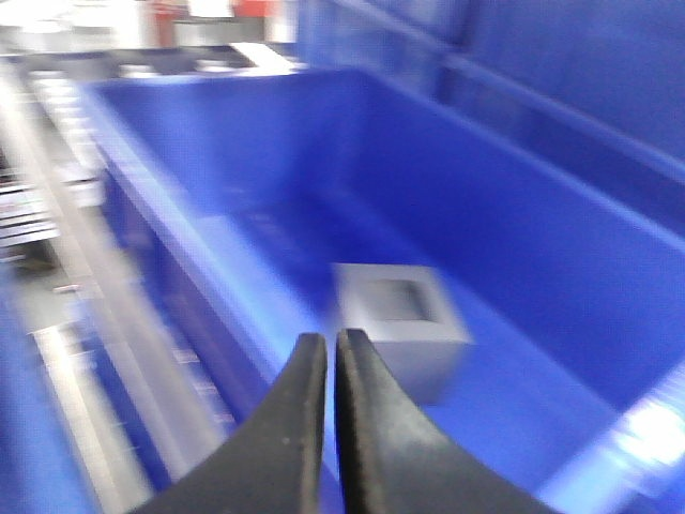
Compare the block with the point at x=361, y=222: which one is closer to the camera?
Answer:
the block
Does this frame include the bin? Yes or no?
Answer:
yes
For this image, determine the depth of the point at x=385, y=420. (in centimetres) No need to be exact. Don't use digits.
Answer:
eight centimetres
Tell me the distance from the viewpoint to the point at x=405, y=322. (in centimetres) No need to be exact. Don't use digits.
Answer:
forty-two centimetres
